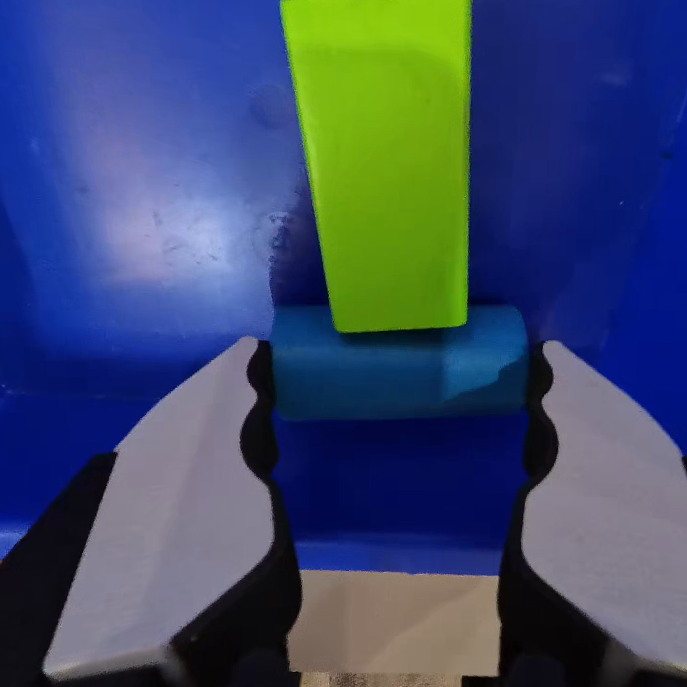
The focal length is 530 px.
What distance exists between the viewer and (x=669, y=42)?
0.353 feet

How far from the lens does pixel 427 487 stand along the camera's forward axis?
5.61 inches

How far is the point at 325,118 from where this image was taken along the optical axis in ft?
0.314

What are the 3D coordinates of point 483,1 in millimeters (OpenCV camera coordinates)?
(30, -68, 109)

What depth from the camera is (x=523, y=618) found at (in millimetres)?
68

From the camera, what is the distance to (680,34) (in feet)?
0.349

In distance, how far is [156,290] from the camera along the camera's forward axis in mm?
154

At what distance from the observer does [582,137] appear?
4.70 inches

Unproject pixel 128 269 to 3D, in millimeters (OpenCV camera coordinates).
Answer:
(-56, -19, 152)

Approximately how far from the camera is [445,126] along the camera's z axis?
9.4cm

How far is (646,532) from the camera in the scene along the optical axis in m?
0.069

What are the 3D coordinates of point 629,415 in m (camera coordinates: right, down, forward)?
(0.054, 0.014, 0.092)
